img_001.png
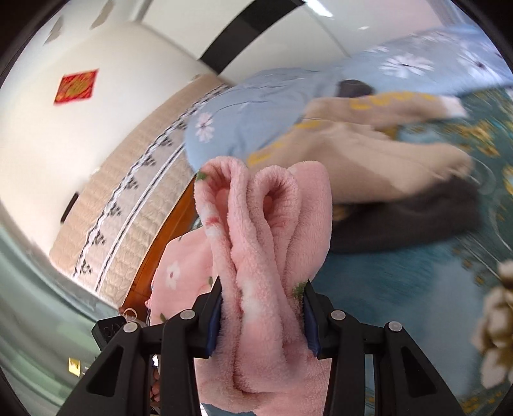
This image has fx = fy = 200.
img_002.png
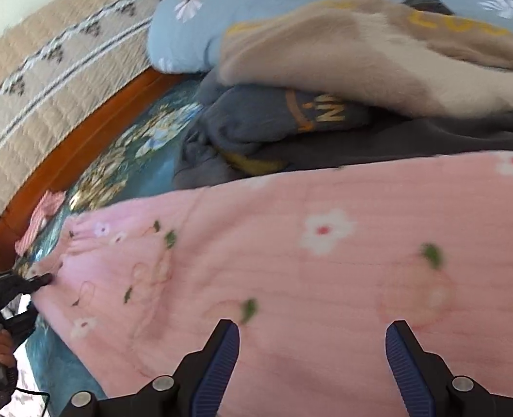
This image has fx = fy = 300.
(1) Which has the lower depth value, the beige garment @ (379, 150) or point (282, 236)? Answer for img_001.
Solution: Point (282, 236).
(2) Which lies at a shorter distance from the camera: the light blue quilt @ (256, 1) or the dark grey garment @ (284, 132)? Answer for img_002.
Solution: The dark grey garment.
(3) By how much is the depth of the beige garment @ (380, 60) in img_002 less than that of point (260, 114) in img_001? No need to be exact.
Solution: 43 cm.
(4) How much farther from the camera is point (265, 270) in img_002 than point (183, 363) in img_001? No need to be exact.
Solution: 13 cm.
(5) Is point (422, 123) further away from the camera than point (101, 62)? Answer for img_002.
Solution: No.
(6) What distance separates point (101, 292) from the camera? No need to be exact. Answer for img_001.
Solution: 64 cm.
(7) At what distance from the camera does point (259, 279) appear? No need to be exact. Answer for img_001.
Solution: 9 cm.
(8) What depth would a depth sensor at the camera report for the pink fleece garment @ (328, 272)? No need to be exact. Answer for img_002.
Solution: 16 cm.
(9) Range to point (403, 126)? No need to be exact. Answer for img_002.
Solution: 25 cm.
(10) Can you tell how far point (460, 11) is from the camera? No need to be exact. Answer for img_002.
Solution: 41 cm.
